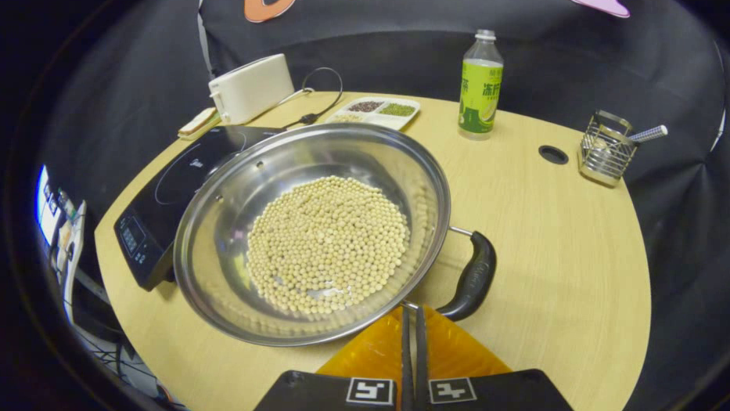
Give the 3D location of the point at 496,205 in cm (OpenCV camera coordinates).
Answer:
(16.0, -0.1, 27.6)

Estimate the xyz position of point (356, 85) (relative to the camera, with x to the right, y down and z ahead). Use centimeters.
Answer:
(-4.0, -41.0, 68.4)

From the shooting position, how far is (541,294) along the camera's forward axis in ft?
0.603

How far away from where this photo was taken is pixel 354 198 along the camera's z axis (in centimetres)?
28.5

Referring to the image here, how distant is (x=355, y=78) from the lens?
665 mm

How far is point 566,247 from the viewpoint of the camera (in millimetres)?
211

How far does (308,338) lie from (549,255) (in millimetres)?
249

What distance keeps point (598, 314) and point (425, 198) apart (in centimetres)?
22.9

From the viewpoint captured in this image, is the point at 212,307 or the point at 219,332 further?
the point at 219,332

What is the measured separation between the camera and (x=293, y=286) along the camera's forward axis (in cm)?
22.3

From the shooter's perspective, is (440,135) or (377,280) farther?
(440,135)

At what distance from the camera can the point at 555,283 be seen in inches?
7.33

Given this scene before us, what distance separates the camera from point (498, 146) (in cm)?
36.5

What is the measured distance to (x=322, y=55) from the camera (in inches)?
25.36

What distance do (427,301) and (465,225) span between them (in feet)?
0.359

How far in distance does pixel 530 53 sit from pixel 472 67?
294 millimetres

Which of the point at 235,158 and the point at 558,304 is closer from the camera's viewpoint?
the point at 558,304
